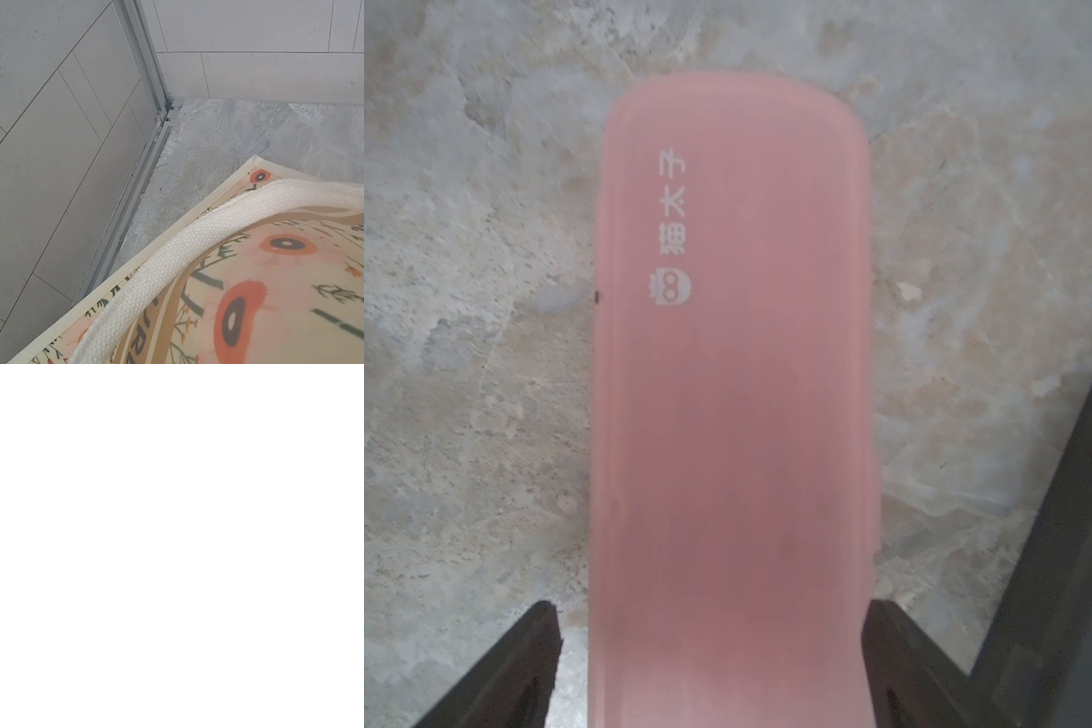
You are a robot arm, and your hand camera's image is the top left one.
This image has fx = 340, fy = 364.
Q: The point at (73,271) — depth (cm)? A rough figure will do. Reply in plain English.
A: The depth of the point at (73,271) is 50 centimetres.
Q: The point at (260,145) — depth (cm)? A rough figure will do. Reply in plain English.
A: The depth of the point at (260,145) is 53 centimetres.
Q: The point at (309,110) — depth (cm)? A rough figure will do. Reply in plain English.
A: The depth of the point at (309,110) is 54 centimetres.
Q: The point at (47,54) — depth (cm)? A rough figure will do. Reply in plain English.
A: The depth of the point at (47,54) is 45 centimetres.
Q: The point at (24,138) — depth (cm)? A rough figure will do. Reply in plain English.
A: The depth of the point at (24,138) is 42 centimetres.
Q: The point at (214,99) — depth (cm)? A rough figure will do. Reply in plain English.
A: The depth of the point at (214,99) is 62 centimetres.
